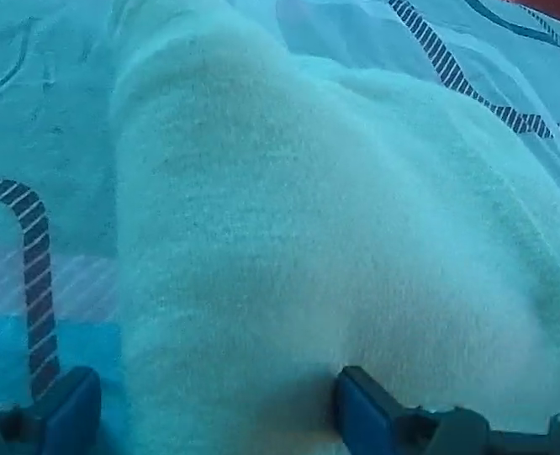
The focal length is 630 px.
**Compute the depth of point (383, 66) in camera coordinates.**
36.3 cm

**Depth-wise, point (184, 357) or point (110, 198): which comes first?**
Point (184, 357)

**How far away from the viewer does point (379, 396) sit?**
12.5 cm

